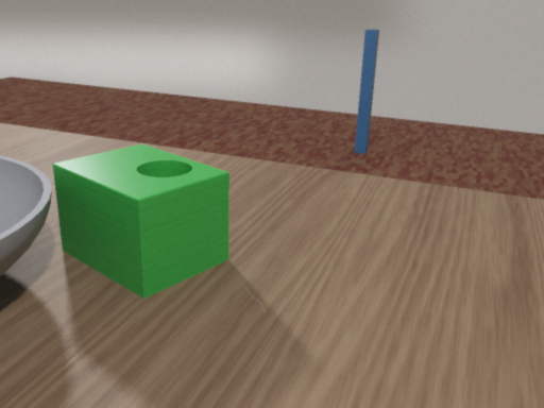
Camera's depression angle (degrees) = 22
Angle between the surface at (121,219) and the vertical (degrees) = 0
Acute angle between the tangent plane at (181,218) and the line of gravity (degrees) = 0
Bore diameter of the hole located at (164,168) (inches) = 1.1
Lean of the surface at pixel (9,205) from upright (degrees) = 43
